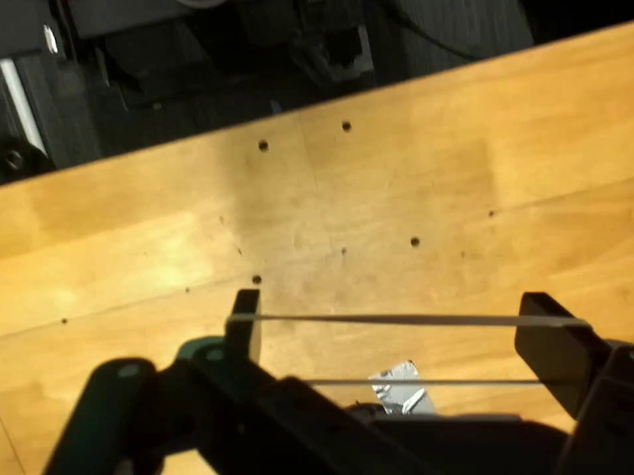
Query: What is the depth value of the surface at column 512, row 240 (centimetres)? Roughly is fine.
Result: The camera is 47 cm from the surface at column 512, row 240.
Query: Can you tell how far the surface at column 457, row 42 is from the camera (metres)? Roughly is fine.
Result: I'd estimate 1.29 m.
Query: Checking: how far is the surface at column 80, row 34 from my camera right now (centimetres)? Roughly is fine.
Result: Approximately 44 cm.
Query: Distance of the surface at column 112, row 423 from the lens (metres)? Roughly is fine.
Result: It's 0.09 m away.
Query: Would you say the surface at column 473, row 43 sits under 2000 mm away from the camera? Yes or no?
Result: Yes
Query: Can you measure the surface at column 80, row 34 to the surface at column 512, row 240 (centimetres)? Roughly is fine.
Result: About 45 cm, straight-line.
